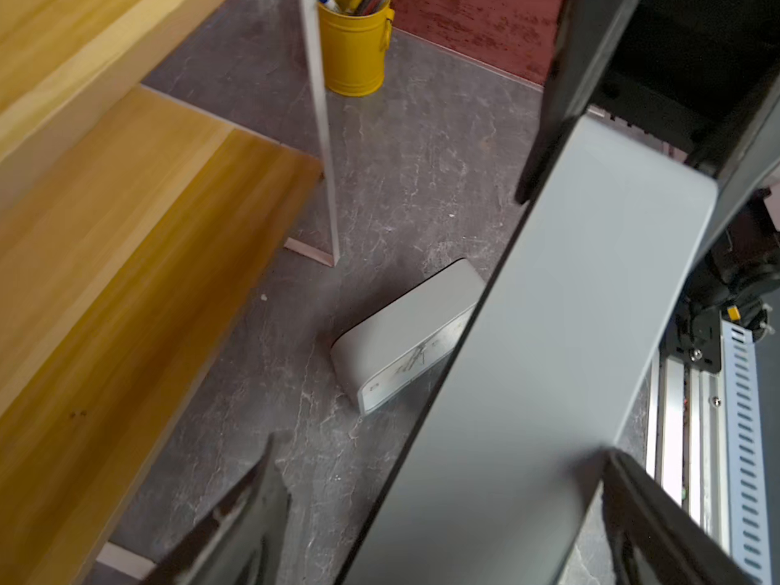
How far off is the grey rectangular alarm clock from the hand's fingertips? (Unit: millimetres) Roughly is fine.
243 millimeters
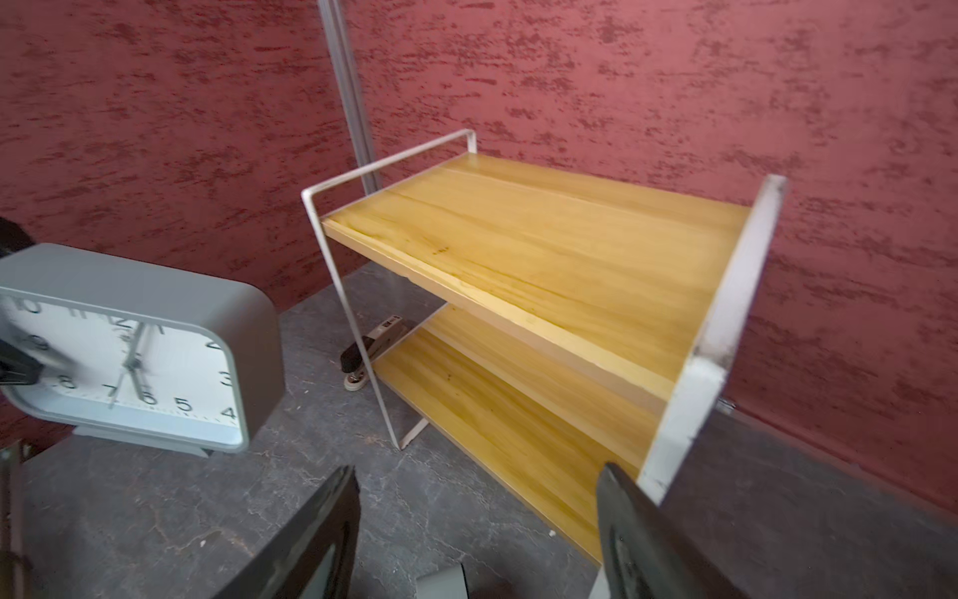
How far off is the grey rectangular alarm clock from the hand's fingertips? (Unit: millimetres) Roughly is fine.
211 millimeters
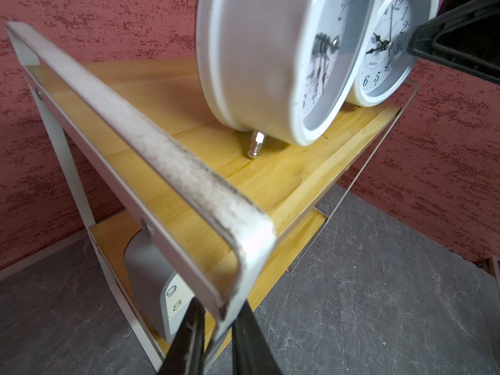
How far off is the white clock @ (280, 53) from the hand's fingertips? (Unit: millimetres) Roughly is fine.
96 millimeters
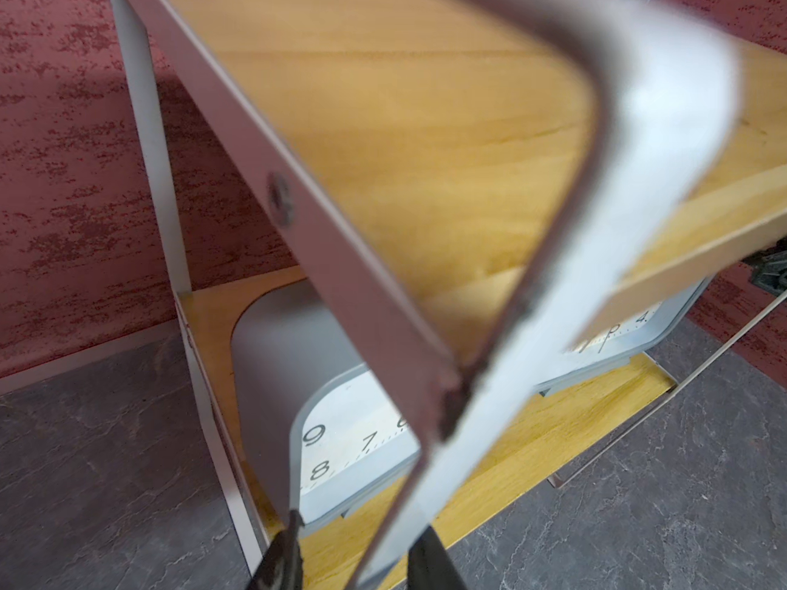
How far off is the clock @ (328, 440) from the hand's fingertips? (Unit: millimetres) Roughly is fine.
67 millimeters
